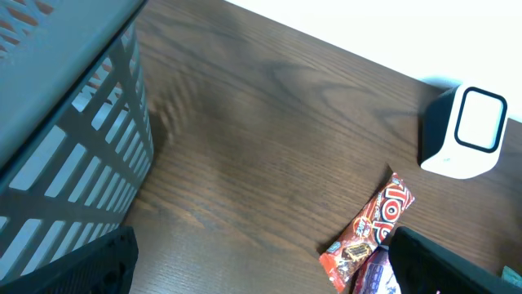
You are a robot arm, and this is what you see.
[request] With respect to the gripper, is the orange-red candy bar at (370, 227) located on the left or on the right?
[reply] right
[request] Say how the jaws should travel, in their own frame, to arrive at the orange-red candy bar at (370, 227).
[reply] 143 mm to the right, 175 mm down, 195 mm forward
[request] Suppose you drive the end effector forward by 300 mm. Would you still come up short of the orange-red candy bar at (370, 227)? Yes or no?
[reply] No
